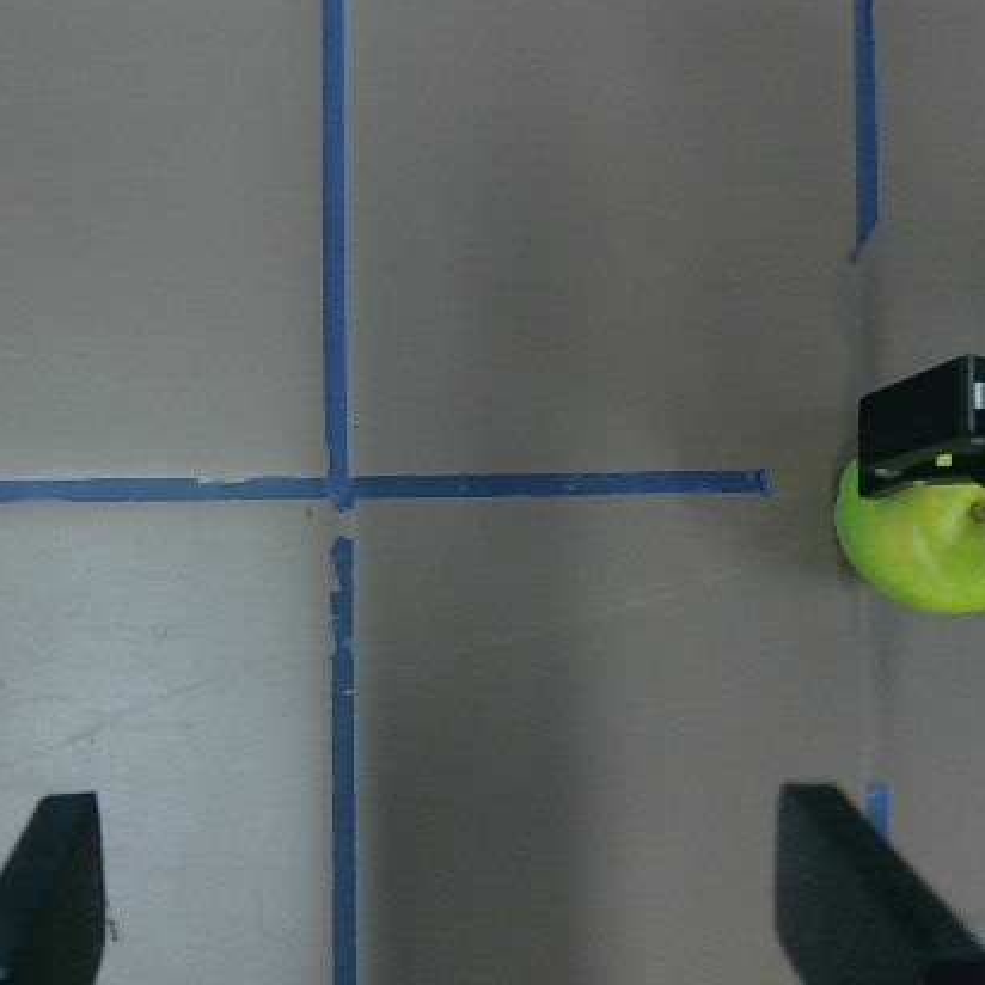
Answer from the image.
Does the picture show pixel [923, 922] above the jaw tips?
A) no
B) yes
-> A) no
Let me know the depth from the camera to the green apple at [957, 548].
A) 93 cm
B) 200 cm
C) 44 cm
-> C) 44 cm
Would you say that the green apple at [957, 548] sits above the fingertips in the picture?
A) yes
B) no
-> A) yes
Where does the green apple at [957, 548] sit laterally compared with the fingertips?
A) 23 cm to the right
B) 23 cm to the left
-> A) 23 cm to the right
